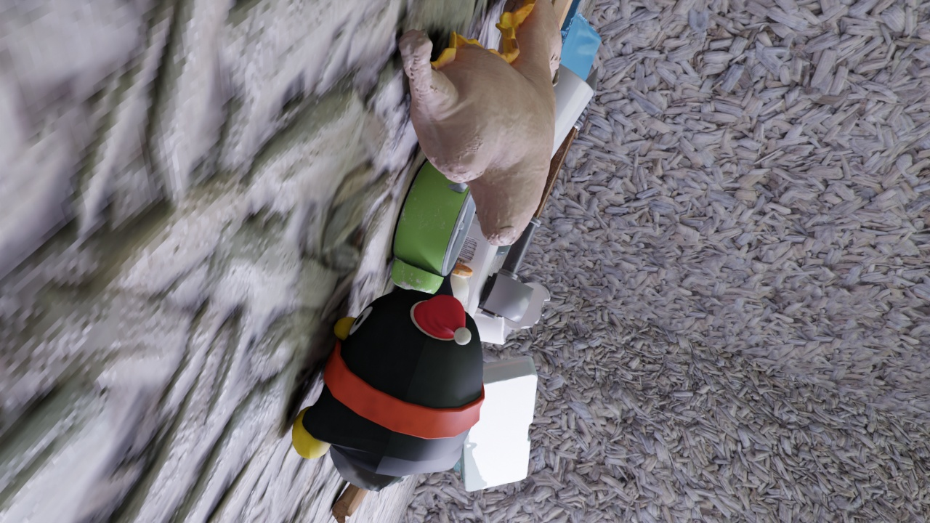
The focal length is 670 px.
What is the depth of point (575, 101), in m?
0.762
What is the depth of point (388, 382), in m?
0.344
